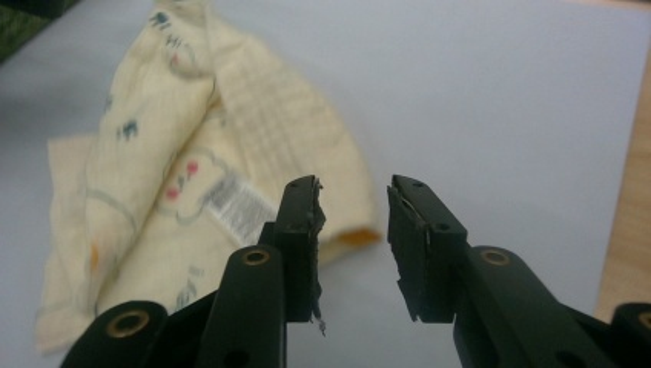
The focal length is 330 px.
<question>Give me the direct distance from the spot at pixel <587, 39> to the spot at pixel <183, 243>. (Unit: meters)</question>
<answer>The distance is about 0.303 meters.</answer>
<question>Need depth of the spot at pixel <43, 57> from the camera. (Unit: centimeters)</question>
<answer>Roughly 31.9 centimeters from the viewpoint.</answer>
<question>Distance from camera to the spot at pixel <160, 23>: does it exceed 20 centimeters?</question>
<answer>yes</answer>
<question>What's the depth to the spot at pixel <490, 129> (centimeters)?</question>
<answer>I'd estimate 20.9 centimeters.</answer>
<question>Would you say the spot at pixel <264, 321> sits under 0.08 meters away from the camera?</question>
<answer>yes</answer>
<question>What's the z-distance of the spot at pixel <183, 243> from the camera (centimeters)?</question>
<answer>Its depth is about 20.4 centimeters.</answer>
